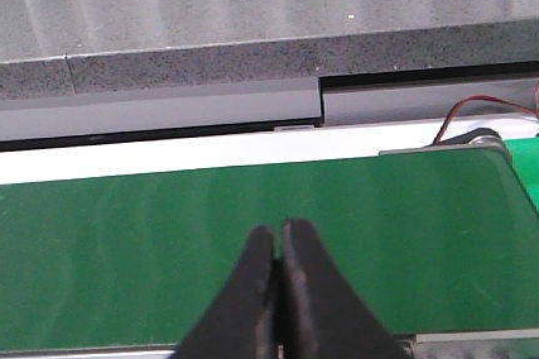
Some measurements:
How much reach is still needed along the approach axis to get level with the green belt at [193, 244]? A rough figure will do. Around 19 cm to go.
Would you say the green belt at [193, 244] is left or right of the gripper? Hmm, left.
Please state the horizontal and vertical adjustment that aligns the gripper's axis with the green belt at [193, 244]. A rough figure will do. Shift 5 cm left and 12 cm down.
